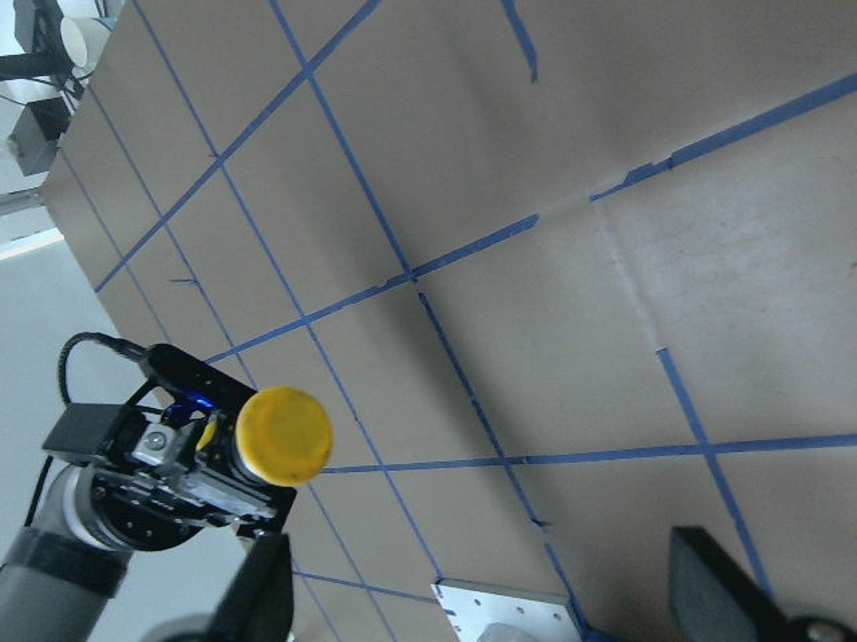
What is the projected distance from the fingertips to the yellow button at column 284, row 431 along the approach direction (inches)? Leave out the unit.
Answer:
7.2
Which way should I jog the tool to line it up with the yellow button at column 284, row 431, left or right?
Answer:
left
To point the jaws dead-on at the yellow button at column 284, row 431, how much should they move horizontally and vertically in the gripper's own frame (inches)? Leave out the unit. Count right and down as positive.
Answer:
[-3.7, 0.9]
